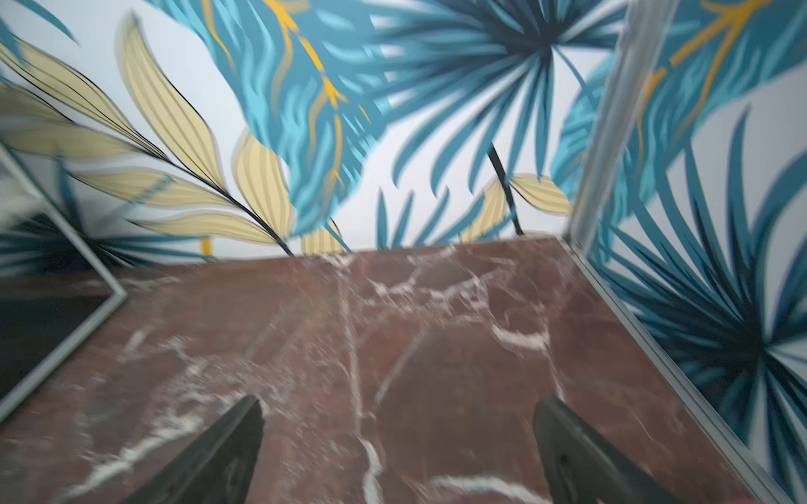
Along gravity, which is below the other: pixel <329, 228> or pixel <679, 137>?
pixel <329, 228>

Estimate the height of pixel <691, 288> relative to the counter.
44 mm

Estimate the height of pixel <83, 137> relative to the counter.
212 mm

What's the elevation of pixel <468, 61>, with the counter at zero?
256 mm

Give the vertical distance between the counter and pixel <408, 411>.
0 mm

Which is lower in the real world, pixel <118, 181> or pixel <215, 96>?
pixel <118, 181>

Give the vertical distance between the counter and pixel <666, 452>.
0 mm

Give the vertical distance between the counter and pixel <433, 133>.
171 mm

